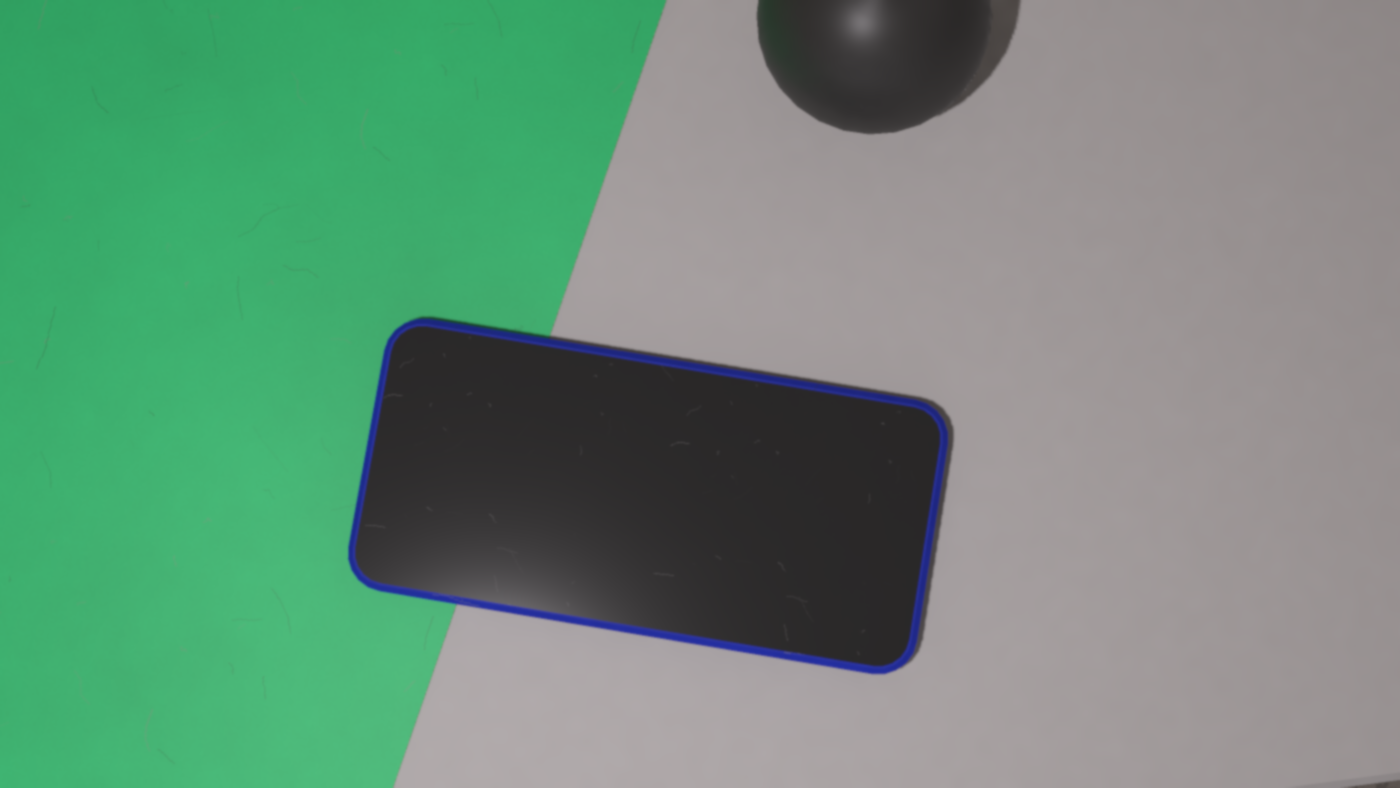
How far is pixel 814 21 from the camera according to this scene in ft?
1.74

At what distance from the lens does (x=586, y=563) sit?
560 millimetres

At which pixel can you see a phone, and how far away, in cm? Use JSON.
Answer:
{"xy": [649, 496], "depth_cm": 56.1}

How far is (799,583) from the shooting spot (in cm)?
55.9

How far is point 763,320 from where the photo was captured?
22.63 inches

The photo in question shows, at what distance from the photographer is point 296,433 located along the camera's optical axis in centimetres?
57.1

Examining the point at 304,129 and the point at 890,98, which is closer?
the point at 890,98

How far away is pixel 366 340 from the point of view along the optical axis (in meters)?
0.57

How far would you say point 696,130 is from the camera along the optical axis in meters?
0.58

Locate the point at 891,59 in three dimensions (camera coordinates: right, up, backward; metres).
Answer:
(0.044, 0.077, -0.529)

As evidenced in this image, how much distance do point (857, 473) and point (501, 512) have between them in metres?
0.09

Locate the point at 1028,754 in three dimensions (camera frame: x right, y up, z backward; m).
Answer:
(0.081, -0.089, -0.564)

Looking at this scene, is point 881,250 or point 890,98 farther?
point 881,250

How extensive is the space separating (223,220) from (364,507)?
0.270ft

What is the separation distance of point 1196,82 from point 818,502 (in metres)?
0.14

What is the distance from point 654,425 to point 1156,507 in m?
0.13

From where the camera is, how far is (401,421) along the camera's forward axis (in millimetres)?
563
